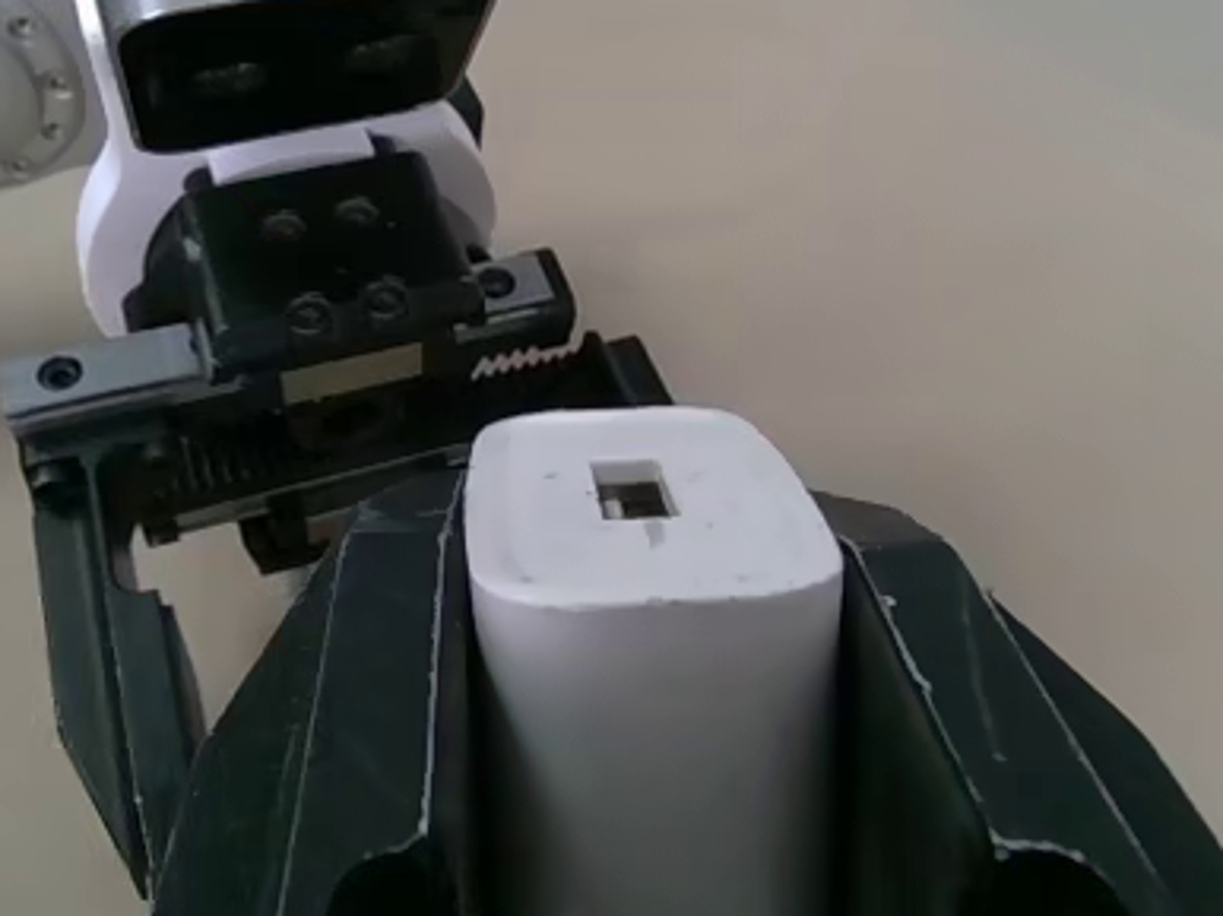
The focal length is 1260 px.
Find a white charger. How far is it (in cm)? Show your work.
Position in the image: (651, 553)
Edges: (496, 763), (828, 759)
Apparent span = √((828 - 496)² + (763 - 759)²) = 332 px
Actual span ≈ 1.9 cm
Depth = focal length · actual span / apparent span = 1260 · 1.9 / 332 = 7.2 cm
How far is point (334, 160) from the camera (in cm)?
19.0
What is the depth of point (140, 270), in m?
0.20
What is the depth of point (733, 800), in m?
0.07
